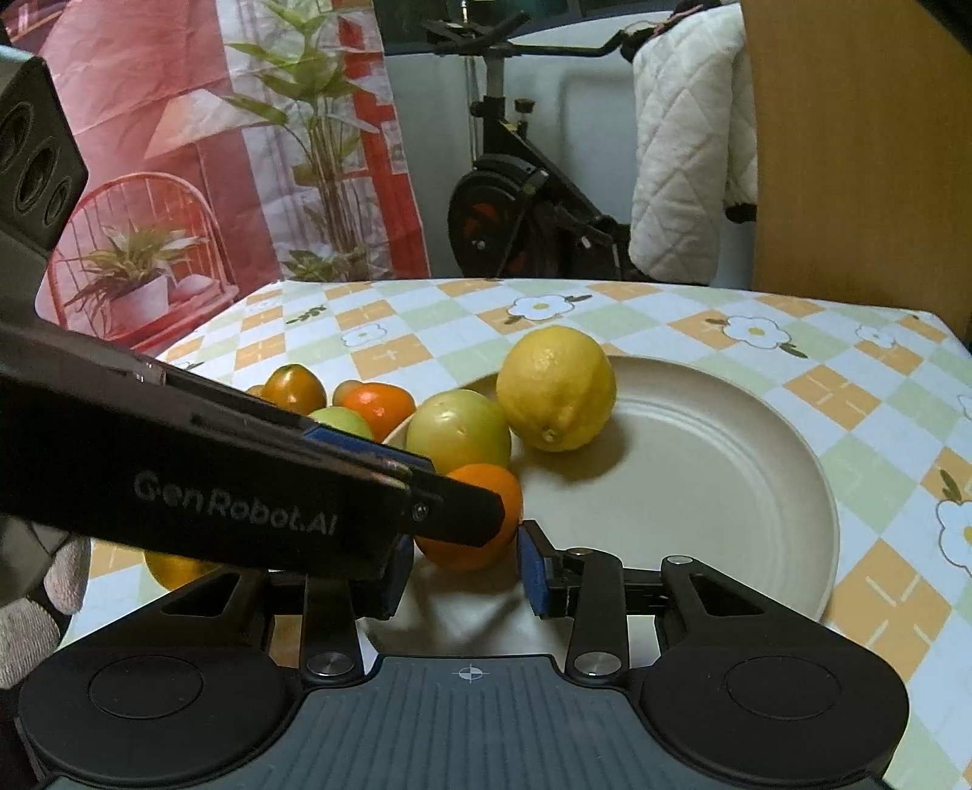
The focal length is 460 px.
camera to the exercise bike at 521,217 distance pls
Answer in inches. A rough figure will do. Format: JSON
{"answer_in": 43}

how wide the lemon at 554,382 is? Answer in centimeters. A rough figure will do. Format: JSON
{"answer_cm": 5}

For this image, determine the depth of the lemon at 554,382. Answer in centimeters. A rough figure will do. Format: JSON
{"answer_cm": 18}

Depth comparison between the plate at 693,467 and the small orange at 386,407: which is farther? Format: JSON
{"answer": "small orange"}

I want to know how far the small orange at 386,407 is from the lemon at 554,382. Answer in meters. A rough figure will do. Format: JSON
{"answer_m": 0.09}

